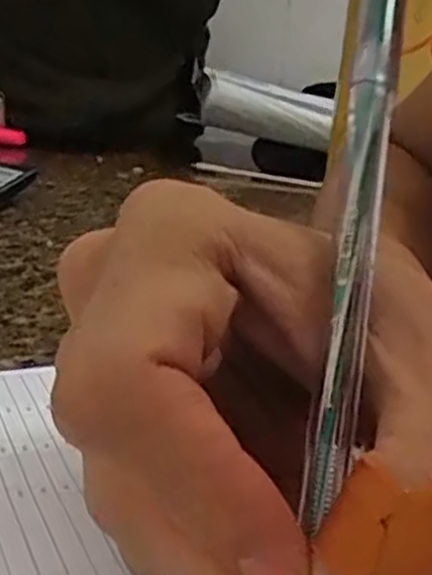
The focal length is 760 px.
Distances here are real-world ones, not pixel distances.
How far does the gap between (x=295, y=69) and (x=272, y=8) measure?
9.3cm

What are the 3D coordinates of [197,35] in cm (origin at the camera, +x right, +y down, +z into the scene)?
(-2.0, -27.2, 82.3)

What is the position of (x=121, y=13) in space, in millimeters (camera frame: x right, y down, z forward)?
(-93, -271, 756)

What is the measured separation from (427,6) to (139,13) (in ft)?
1.149

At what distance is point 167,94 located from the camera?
83.2cm

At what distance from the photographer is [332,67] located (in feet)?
3.495

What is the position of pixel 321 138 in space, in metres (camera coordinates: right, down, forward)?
(0.111, -0.156, 0.792)

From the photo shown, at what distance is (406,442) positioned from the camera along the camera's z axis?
4.65 inches

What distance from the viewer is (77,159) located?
789 mm

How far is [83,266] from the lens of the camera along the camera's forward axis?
160 millimetres

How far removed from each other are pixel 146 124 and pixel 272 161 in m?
0.151

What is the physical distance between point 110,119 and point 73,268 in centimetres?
67.2

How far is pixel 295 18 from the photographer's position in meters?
1.009

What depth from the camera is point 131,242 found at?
133 millimetres

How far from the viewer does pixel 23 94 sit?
31.95 inches

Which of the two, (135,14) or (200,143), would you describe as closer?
(135,14)

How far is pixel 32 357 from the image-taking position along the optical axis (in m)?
0.277

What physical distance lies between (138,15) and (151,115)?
0.356 feet

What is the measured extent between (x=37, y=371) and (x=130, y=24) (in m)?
0.610
